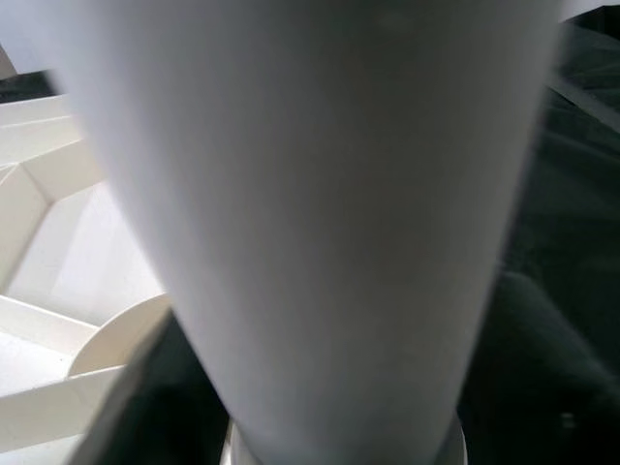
Q1. I need to know if the point at column 43, row 262 is closer than 130 mm to the camera.
A1. No.

Q2. Does the camera see the point at column 45, row 210 from a shorter distance than the point at column 191, row 103?
A2. No.

Q3. Tell me the distance from the viewpoint to the point at column 211, row 214.
A3. 50 mm.

Q4. Need depth of the point at column 388, row 112 from the camera.
A4. 42 mm.

Q5. Tell me the distance from the viewpoint to the point at column 83, row 263.
A5. 251 mm.

Q6. Give me the depth of the point at column 214, row 136.
A6. 44 mm.

